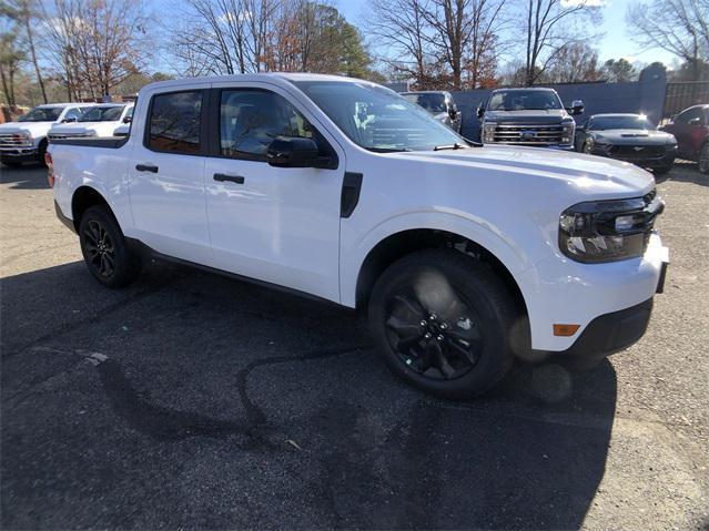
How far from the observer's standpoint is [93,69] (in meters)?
30.7

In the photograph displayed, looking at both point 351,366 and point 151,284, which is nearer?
point 351,366

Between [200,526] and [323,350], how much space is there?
5.46 feet

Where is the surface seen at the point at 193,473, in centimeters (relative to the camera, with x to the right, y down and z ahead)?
(-77, 99, 237)

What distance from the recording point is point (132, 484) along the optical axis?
2298 mm

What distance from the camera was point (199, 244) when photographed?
3906 millimetres

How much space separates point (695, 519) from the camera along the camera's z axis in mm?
2086

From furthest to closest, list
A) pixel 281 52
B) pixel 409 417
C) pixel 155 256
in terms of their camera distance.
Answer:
1. pixel 281 52
2. pixel 155 256
3. pixel 409 417

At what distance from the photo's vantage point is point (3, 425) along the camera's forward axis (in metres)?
2.80

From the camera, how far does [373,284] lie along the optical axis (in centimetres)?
316

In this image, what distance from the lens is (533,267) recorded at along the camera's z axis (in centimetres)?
243

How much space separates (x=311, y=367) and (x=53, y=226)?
6.39m

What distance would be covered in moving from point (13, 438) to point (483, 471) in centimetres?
247

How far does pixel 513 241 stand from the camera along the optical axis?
8.04ft

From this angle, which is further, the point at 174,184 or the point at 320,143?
the point at 174,184

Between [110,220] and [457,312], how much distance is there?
11.4 feet

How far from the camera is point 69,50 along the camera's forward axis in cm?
3050

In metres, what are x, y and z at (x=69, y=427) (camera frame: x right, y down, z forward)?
(-1.58, 0.90, 2.75)

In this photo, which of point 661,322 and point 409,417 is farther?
point 661,322

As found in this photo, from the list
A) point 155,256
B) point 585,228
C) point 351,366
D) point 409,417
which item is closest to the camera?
point 585,228

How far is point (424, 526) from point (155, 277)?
4083 mm

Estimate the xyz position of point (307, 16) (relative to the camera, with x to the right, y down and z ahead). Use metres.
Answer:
(-2.35, -12.59, 25.03)

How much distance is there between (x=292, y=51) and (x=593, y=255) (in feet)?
82.0
